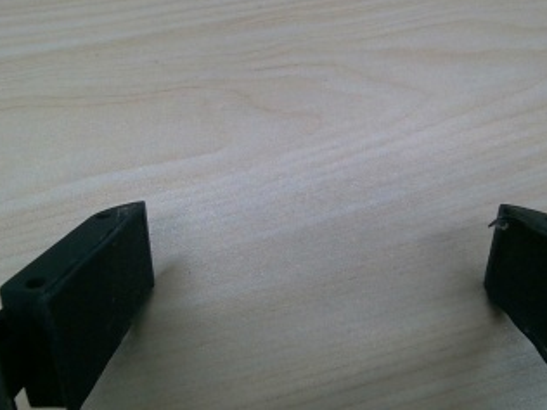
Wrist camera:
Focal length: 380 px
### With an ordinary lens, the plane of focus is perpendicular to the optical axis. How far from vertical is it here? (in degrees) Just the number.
63

